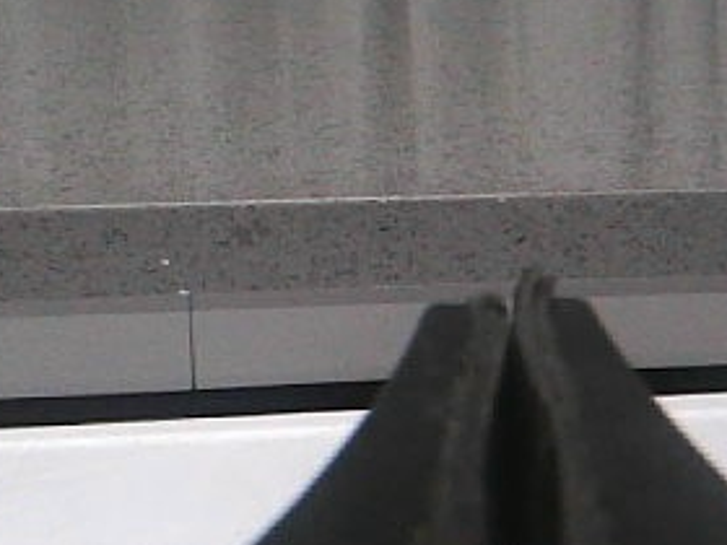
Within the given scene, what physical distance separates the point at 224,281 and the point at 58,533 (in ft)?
0.360

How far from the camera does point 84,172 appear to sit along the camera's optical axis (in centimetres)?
55.9

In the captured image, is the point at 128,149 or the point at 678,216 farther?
the point at 128,149

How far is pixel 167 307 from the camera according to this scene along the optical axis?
21.26 inches

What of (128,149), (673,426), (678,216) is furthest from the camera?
(128,149)

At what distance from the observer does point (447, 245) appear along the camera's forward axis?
1.718 feet

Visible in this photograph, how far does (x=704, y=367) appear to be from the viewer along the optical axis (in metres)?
0.550

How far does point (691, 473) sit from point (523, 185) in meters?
0.444

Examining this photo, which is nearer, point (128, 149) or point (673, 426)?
point (673, 426)

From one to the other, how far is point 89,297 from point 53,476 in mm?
69

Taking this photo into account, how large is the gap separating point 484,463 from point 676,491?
1.6 centimetres

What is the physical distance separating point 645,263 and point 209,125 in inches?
8.68

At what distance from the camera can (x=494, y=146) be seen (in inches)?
22.66

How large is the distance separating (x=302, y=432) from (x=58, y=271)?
11.8 cm

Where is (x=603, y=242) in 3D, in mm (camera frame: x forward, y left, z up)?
(522, -99, 12)

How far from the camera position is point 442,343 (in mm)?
114

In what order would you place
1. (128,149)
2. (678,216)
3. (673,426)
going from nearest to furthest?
(673,426) → (678,216) → (128,149)

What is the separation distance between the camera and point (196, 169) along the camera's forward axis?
21.86 inches

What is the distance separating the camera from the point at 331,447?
531 millimetres

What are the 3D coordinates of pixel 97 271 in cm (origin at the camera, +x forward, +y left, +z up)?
(52.9, 10.5, 0.2)

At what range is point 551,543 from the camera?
0.091 meters

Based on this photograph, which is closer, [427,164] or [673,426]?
[673,426]

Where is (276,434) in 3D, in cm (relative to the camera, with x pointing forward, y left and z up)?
(54.4, 3.5, -6.5)
